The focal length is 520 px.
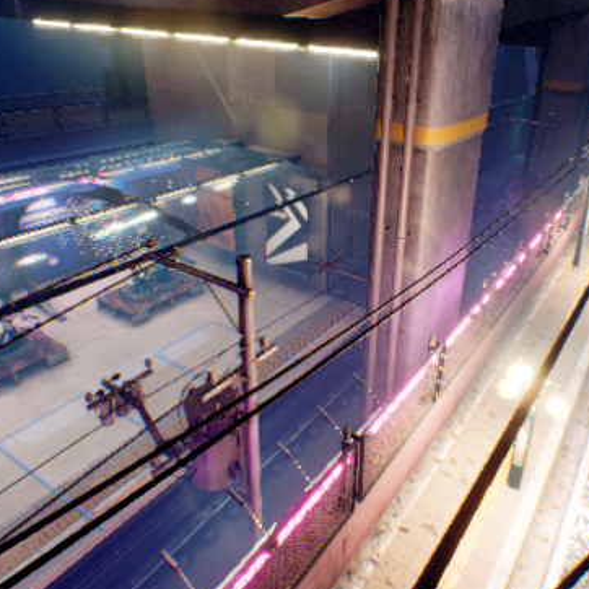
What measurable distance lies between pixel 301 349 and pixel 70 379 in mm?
8702

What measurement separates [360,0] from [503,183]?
39400mm

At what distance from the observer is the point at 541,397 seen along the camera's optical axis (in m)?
10.4

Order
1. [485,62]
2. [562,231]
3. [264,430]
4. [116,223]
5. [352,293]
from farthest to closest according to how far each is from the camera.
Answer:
[116,223] → [352,293] → [264,430] → [562,231] → [485,62]

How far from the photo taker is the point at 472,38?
9675 mm

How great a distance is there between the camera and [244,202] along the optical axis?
91.8ft

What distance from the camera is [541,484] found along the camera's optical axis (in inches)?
338

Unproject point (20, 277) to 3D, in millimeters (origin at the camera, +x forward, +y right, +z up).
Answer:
(27644, -12847, 1061)

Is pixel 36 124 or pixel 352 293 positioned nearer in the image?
pixel 352 293

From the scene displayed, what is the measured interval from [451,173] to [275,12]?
16.4 ft

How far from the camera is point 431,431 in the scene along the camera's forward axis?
933 cm

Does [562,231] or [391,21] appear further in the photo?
[562,231]

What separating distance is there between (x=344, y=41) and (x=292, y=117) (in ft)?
42.7

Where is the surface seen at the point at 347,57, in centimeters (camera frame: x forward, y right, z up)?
(2226, 241, 1067)

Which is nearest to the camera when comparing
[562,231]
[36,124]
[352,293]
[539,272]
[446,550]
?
[446,550]

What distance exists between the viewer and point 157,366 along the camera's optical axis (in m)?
22.1

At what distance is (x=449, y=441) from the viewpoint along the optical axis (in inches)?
376

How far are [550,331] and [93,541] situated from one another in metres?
13.2

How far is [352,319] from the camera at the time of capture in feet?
81.3

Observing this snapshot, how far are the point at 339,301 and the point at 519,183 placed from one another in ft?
34.5

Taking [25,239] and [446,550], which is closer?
[446,550]

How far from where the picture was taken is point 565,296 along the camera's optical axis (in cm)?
1401

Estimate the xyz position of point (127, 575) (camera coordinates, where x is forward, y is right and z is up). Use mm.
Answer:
(16307, -4366, -7586)
